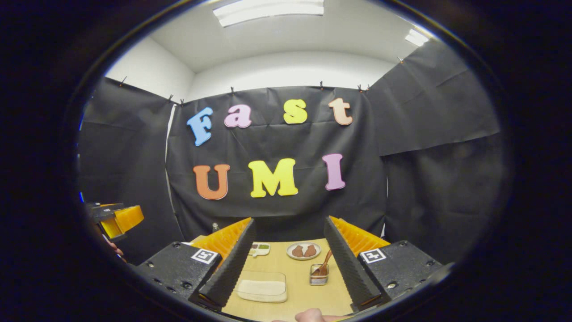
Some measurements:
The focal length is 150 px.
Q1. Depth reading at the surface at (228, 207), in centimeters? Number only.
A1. 97.7

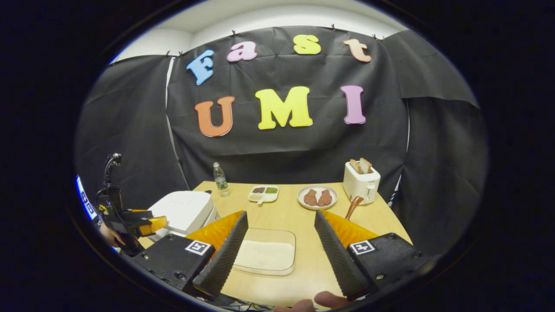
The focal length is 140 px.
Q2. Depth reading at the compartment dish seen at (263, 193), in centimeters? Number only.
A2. 73.5

